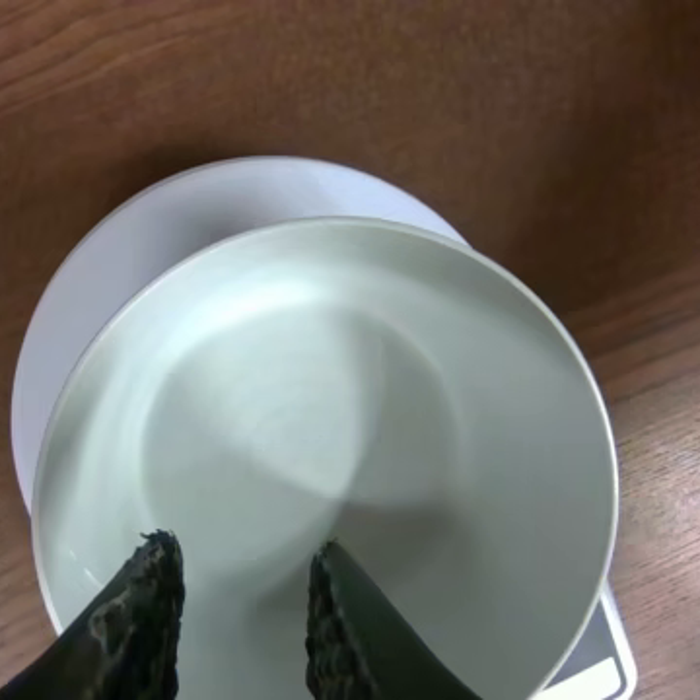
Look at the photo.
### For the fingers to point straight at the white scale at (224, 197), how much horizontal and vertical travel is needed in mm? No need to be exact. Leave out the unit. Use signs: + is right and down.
-8, -35

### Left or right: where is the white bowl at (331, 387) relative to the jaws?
right

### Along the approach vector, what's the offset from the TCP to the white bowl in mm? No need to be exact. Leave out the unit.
79

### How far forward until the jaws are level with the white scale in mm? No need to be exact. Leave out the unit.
97

